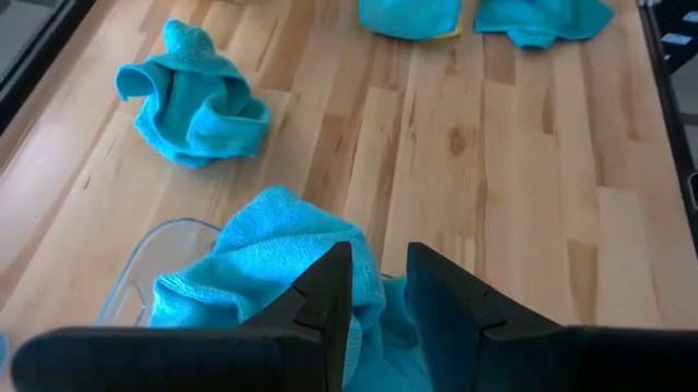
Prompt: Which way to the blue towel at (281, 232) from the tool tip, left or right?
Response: left

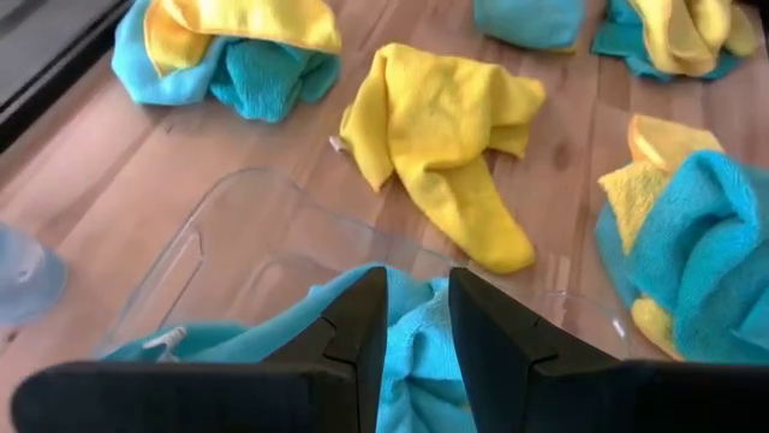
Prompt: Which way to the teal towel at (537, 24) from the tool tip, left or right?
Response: right

